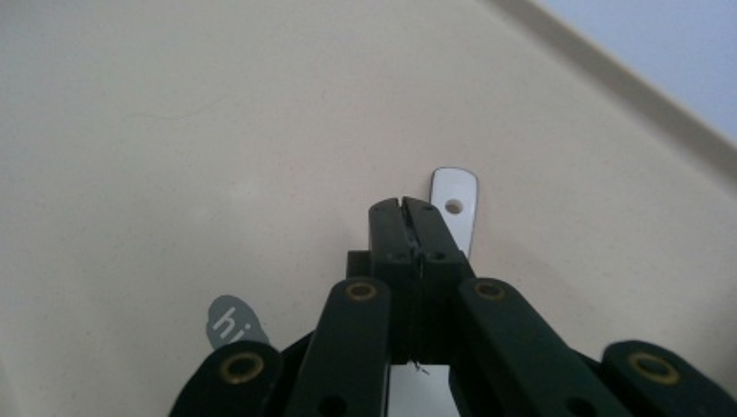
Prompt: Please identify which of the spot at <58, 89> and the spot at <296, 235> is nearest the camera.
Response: the spot at <296, 235>

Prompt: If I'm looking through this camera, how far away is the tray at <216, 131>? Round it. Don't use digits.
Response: seventeen centimetres

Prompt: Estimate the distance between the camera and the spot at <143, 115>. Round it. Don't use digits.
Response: seventeen centimetres

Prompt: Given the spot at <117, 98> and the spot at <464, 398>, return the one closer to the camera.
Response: the spot at <464, 398>

